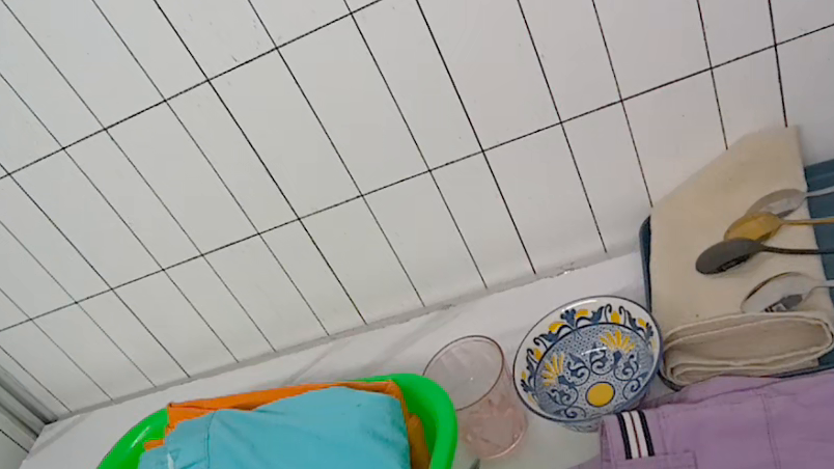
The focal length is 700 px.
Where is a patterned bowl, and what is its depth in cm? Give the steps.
Position in the image: (589, 353)
Edge pixels: (523, 400), (653, 323)
Size in the image = sqrt((653 - 523)^2 + (400 - 323)^2) = 151 px
Real size: about 12.0 cm
Distance = focal length * real size / size in the image = 700 * 12.0 / 151 = 55.6 cm
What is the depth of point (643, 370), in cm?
56.2
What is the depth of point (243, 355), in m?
0.864
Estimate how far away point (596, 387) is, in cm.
57.8
